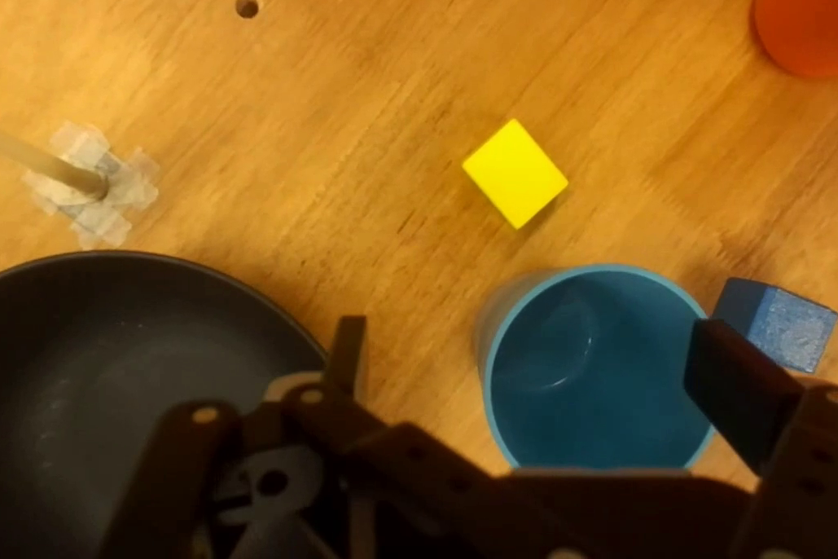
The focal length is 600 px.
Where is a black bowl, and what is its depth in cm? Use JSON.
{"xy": [93, 338], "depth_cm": 24.7}
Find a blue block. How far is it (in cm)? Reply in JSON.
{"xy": [787, 327], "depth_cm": 24.7}
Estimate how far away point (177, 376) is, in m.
0.259
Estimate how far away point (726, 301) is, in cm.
26.9
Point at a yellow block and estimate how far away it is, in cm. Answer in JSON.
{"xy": [515, 173], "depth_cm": 23.6}
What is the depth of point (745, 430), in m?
0.133
